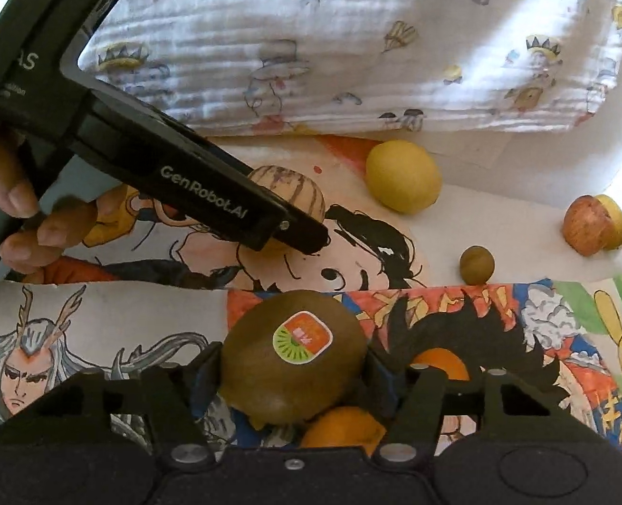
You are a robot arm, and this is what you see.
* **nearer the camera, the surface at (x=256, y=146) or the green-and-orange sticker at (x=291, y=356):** green-and-orange sticker at (x=291, y=356)
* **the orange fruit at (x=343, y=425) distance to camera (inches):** 4.8
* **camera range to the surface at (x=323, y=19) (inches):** 7.3
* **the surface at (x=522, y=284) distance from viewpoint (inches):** 9.8
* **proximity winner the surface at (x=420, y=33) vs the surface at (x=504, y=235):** surface at (x=420, y=33)
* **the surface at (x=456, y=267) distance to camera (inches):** 9.7
